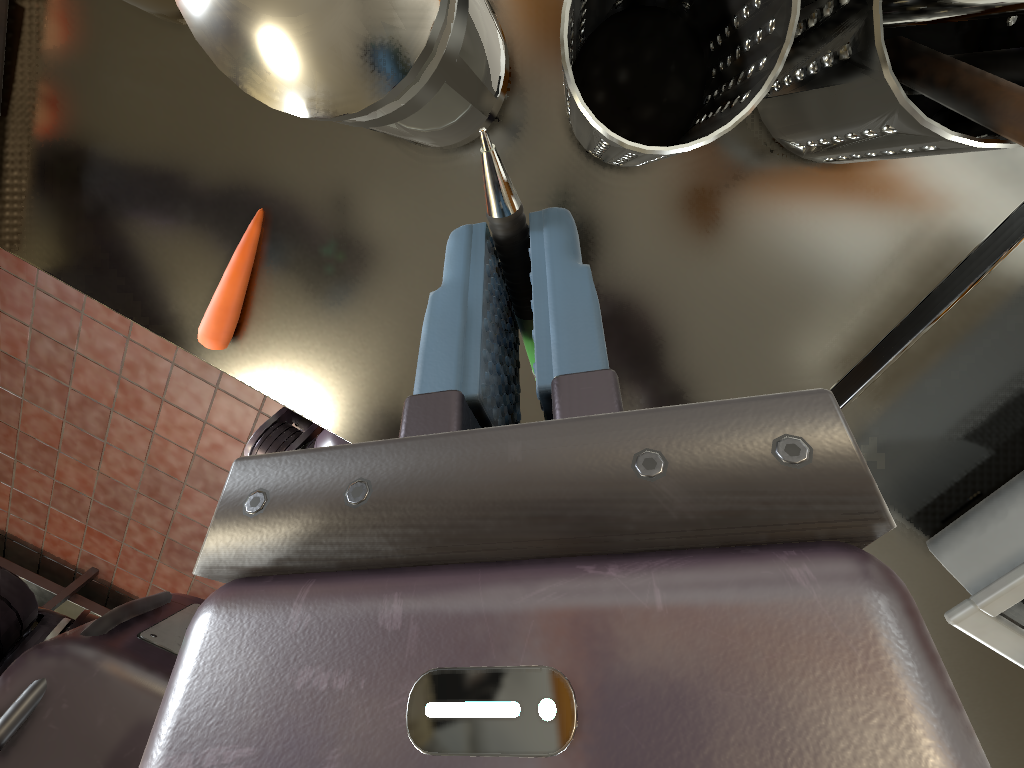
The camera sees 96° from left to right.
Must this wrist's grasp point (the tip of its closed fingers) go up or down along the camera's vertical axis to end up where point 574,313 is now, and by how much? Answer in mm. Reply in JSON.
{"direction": "down", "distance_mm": 17}

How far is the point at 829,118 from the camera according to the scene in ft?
0.76

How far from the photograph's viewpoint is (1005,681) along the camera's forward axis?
454 mm

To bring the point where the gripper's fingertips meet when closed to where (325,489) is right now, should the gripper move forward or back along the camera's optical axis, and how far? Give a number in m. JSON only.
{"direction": "back", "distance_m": 0.056}

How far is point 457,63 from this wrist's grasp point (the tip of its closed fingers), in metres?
0.13

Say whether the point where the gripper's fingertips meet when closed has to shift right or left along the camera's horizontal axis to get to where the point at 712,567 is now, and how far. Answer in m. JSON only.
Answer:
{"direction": "right", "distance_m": 0.020}

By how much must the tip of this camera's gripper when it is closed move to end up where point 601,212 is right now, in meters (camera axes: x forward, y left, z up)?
(0.204, -0.061, 0.093)

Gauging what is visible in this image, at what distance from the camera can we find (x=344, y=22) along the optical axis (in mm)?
146

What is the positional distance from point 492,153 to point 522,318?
4.7 cm

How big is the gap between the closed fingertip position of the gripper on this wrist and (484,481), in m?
0.08

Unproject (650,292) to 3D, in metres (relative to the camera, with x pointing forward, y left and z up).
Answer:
(0.349, -0.105, 0.070)

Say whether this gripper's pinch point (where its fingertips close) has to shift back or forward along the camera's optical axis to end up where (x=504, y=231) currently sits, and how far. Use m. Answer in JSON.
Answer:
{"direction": "back", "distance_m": 0.021}

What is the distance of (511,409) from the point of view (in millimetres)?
109

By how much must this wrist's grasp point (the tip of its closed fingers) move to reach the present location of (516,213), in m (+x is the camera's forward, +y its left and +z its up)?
(-0.023, 0.002, 0.008)

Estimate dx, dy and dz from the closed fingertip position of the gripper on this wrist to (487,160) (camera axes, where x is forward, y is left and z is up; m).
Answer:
(-0.032, 0.008, 0.016)

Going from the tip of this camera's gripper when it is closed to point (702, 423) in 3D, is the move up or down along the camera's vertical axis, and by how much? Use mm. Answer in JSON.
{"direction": "down", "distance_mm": 36}

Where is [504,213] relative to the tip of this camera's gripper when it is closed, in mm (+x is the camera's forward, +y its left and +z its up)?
(-24, 5, 8)

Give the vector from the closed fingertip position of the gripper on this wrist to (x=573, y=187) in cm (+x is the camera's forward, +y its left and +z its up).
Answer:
(20.0, -4.1, 10.9)
